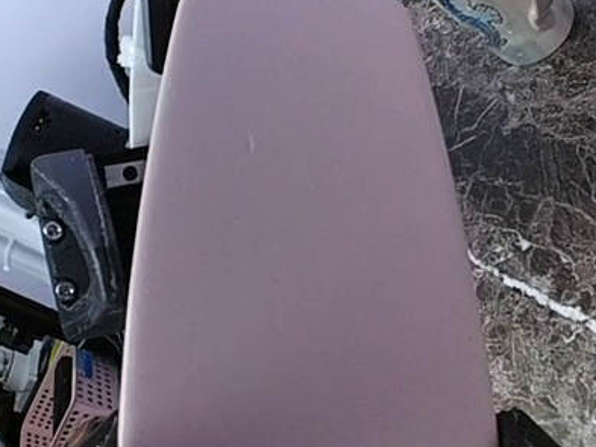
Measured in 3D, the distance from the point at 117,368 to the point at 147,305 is 71.3 cm.
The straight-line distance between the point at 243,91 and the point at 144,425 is 7.6 cm.
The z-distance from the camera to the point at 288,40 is 13.0 cm.
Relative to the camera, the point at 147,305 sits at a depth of 9.3 cm.
